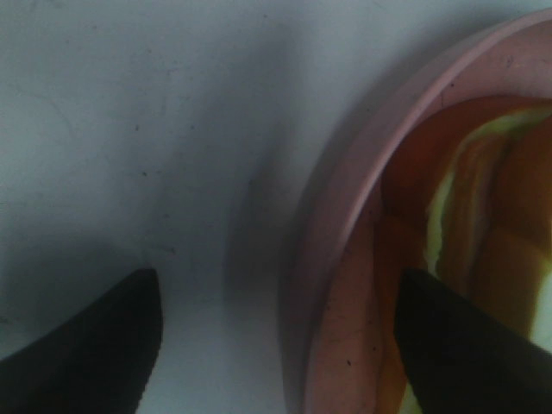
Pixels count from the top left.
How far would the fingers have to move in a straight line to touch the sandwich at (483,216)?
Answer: 6.4 centimetres
